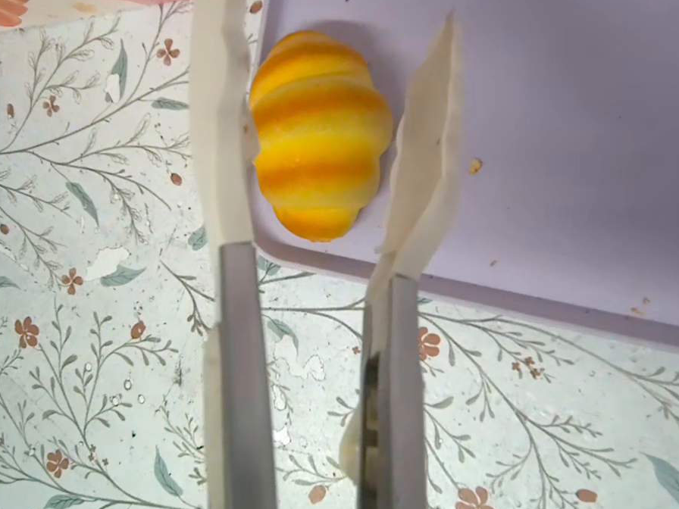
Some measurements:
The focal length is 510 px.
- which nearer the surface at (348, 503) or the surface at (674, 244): The surface at (674, 244).
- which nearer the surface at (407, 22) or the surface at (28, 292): The surface at (407, 22).
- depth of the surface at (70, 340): 0.303 meters.
